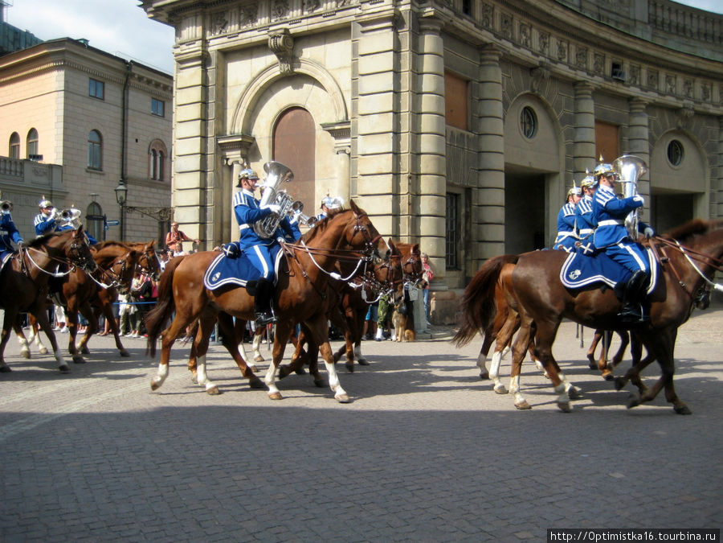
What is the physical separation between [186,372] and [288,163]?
10.4m

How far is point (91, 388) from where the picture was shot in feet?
32.1

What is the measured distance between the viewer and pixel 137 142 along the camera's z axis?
138 ft

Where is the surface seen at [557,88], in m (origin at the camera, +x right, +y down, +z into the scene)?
(6.79, -6.33, 23.23)

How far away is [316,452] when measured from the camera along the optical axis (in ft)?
20.5

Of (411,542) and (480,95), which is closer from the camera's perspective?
(411,542)

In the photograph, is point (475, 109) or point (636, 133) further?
point (636, 133)

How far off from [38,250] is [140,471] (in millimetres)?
7472

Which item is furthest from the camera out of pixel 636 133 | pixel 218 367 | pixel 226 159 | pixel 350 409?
pixel 636 133

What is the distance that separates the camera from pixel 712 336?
56.1 ft

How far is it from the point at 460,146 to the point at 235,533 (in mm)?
16775

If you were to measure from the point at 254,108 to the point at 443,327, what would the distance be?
9.20 m

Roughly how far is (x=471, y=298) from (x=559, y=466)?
4.39m

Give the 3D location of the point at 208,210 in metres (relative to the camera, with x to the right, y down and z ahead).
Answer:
(-4.92, -1.96, 21.59)

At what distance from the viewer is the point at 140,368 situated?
39.3 feet

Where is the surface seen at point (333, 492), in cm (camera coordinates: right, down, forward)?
(-21, 168, 511)

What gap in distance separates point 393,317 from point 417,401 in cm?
814

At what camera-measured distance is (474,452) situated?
6234 millimetres

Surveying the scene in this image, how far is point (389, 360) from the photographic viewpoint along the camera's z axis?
42.5ft

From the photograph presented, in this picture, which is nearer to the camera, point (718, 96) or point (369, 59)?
point (369, 59)

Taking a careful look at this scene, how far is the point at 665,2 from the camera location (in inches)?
1091

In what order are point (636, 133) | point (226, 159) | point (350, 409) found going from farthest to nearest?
point (636, 133), point (226, 159), point (350, 409)

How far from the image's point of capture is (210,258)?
31.3ft
